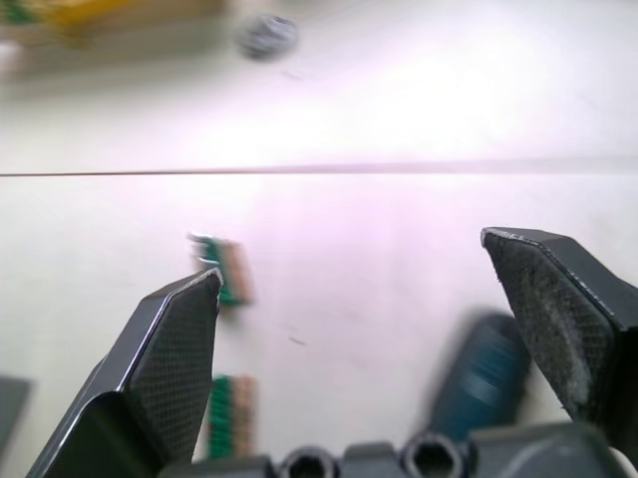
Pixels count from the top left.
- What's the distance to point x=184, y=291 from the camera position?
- 8.2 cm
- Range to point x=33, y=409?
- 21.2 cm
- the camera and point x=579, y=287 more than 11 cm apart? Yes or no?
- no
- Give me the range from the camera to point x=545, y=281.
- 7.4 cm
